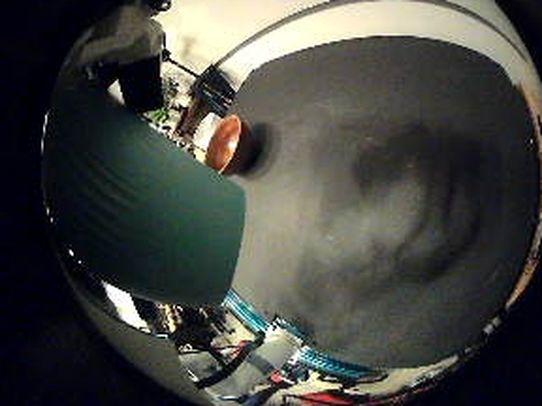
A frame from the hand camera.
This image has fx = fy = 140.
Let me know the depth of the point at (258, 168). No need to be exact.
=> about 0.40 meters
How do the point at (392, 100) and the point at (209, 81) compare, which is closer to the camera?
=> the point at (392, 100)
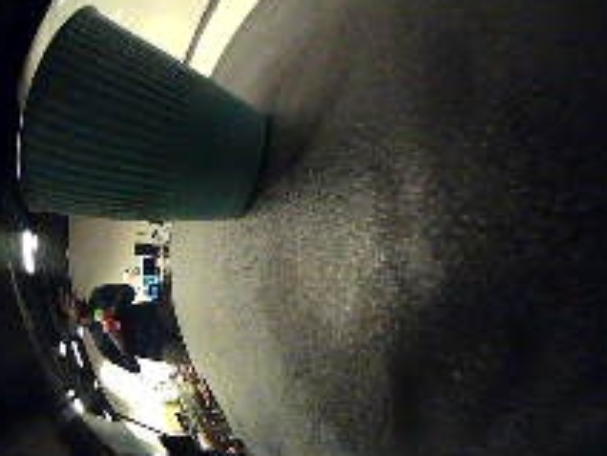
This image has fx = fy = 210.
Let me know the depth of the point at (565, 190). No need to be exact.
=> about 0.02 meters
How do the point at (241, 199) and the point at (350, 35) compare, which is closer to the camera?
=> the point at (350, 35)
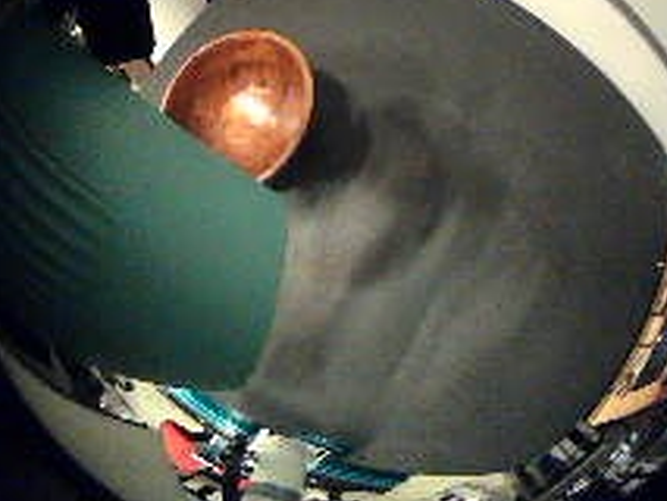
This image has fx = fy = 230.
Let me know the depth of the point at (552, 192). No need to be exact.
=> about 0.26 meters
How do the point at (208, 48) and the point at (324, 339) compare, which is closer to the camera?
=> the point at (208, 48)
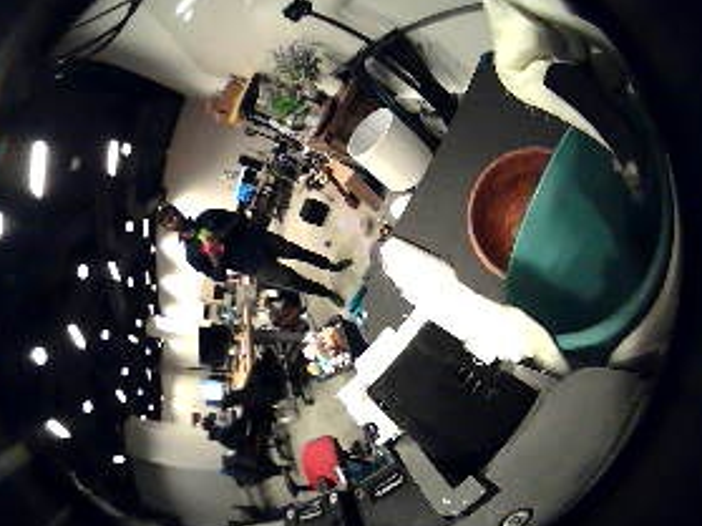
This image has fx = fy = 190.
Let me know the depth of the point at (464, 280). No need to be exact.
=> about 0.33 meters
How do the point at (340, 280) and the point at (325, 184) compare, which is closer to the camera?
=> the point at (340, 280)
